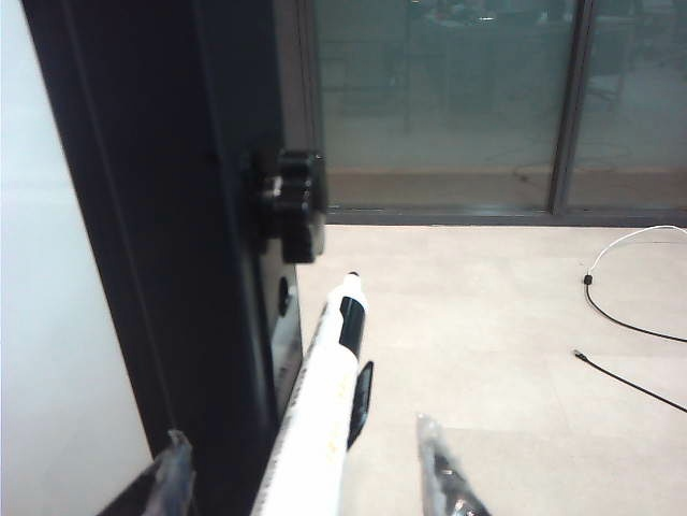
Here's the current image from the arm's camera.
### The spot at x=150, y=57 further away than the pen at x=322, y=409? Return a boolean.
false

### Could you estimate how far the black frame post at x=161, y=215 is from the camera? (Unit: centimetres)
Its depth is about 8.4 cm.

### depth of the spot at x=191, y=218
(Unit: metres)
Its depth is about 0.083 m.

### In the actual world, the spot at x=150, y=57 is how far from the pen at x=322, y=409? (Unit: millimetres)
About 77 mm.

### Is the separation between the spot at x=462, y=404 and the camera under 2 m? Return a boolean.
true

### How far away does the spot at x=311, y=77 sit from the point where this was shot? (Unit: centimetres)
The spot at x=311, y=77 sits about 193.0 cm away.

